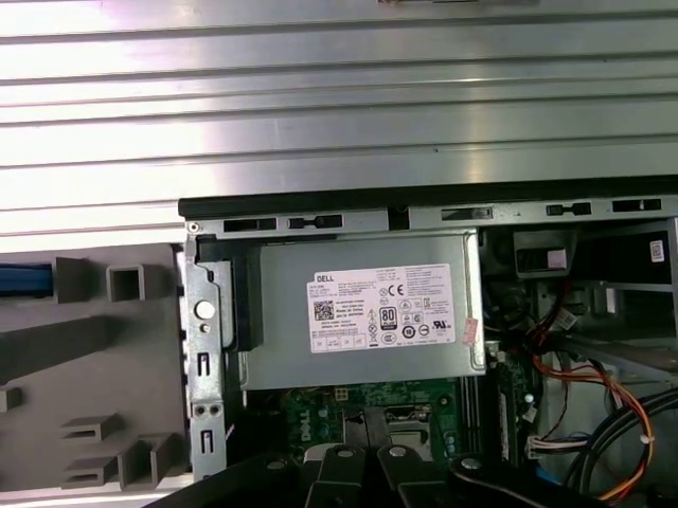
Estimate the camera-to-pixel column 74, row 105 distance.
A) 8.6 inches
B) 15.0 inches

B

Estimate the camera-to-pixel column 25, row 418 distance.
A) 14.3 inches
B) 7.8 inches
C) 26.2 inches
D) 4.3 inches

A

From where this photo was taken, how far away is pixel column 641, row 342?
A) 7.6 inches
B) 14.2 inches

B

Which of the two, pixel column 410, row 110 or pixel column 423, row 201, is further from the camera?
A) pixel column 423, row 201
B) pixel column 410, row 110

B

